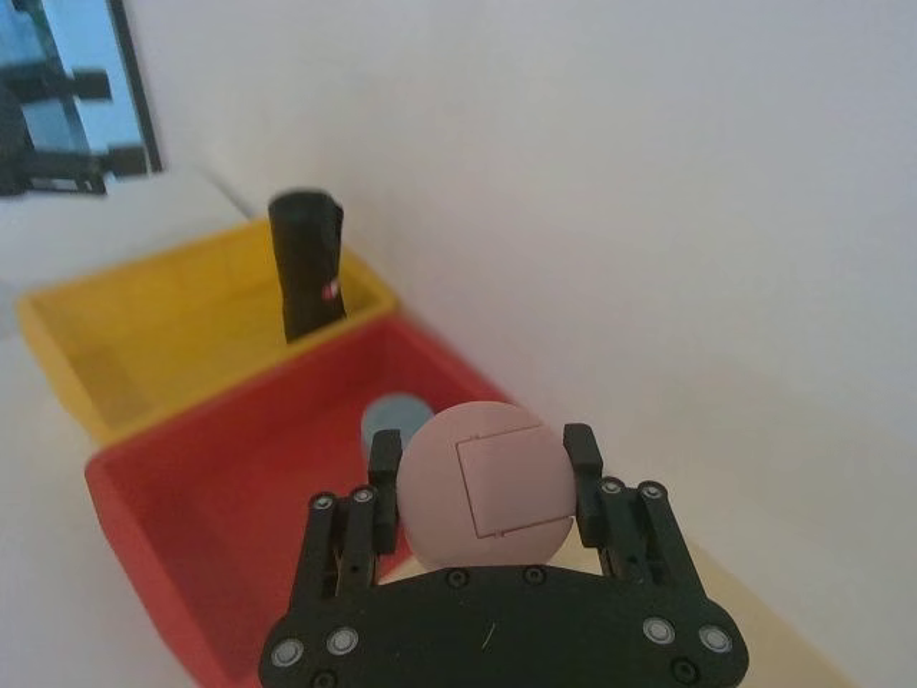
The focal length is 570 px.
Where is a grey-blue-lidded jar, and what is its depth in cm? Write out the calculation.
Location: (403, 412)
Opposite edges: (361, 433), (430, 408)
Size in the image = sqrt((430 - 361)^2 + (433 - 408)^2) = 73 px
Real size ≈ 4.8 cm
Distance from the camera = focal length * real size / size in the image = 570 * 4.8 / 73 = 37.5 cm
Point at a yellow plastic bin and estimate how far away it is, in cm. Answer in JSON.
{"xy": [135, 343], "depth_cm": 49.0}
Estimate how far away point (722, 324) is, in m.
0.27
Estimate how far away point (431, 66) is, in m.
0.35
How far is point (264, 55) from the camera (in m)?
0.50
